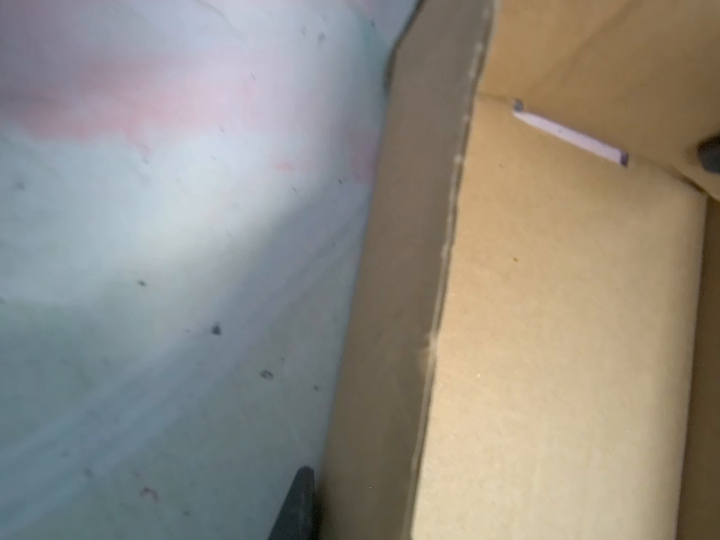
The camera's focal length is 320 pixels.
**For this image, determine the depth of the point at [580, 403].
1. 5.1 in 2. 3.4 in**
1

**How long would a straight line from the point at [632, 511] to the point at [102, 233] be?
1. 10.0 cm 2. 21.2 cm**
2

